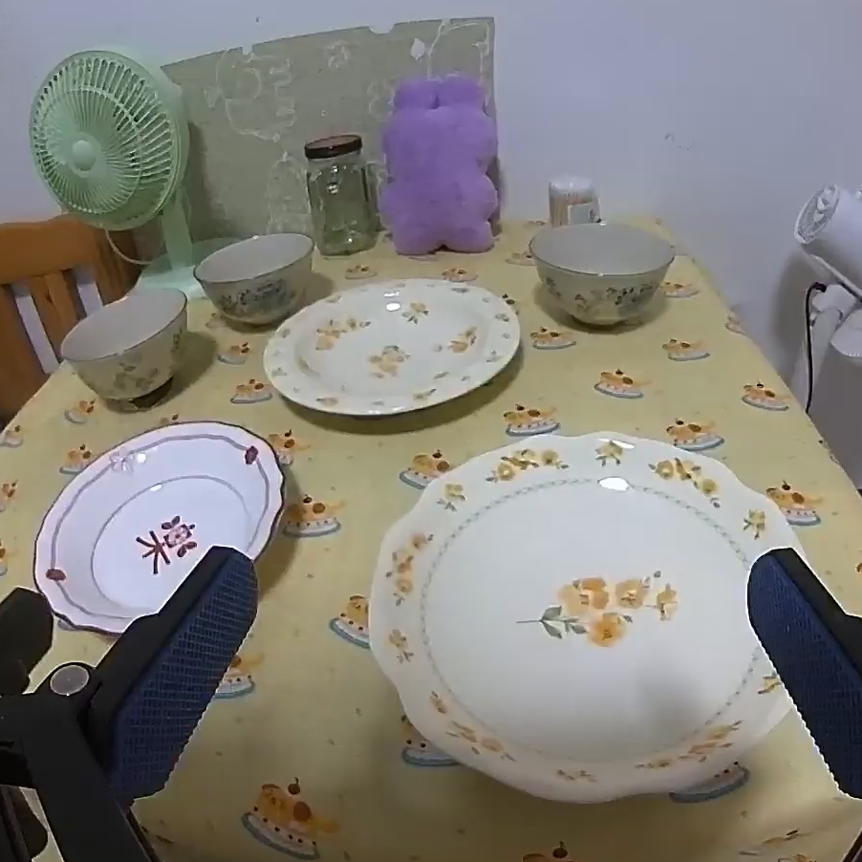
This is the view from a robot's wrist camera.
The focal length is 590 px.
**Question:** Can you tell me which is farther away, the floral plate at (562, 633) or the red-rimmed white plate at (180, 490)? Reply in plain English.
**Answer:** The red-rimmed white plate is the farther one.

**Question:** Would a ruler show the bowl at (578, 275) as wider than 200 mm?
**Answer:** no

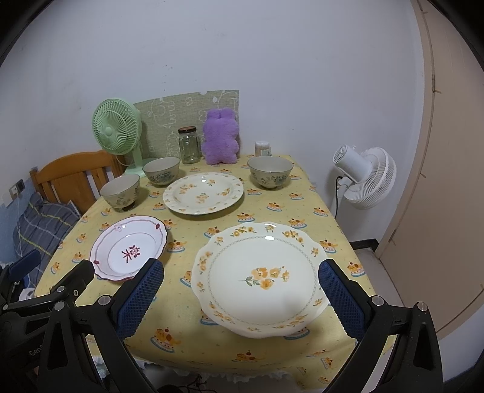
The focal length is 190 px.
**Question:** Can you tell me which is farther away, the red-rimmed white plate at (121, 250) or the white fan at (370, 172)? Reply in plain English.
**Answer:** The white fan is the farther one.

